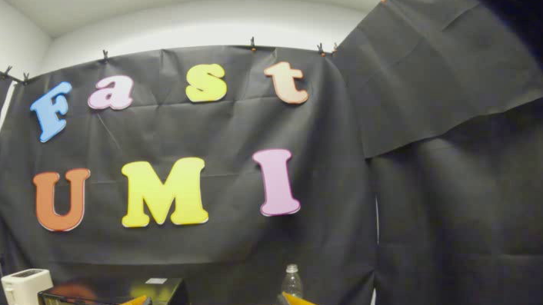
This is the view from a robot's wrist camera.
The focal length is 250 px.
[request] Depth estimate for pixel 144,75, please. (Unit: cm) Leave out the unit.
[reply] 107.5
[request] Depth estimate for pixel 147,93, please. (Unit: cm) Leave out the unit.
[reply] 104.6
[request] Depth estimate for pixel 343,155, please. (Unit: cm) Leave out the unit.
[reply] 109.4
